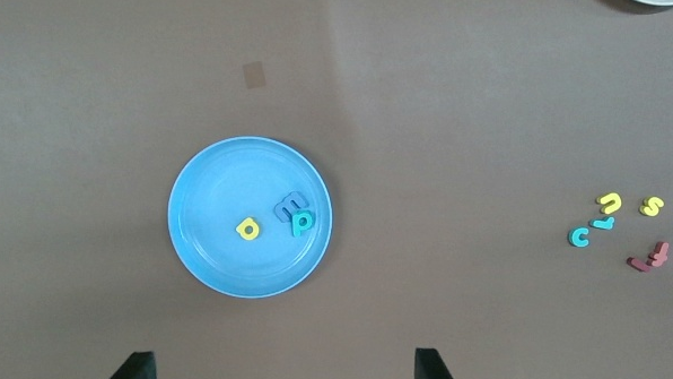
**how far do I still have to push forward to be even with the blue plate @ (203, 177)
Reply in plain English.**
Measured along the approach axis, the fingertips are short of the blue plate @ (203, 177) by 37.6 centimetres.

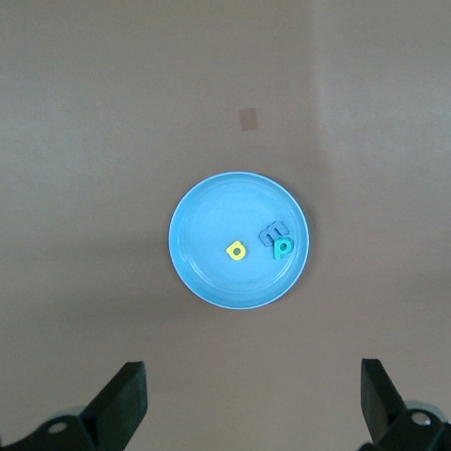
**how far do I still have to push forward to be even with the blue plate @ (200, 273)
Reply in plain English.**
Measured along the approach axis, the fingertips are short of the blue plate @ (200, 273) by 37.1 centimetres.

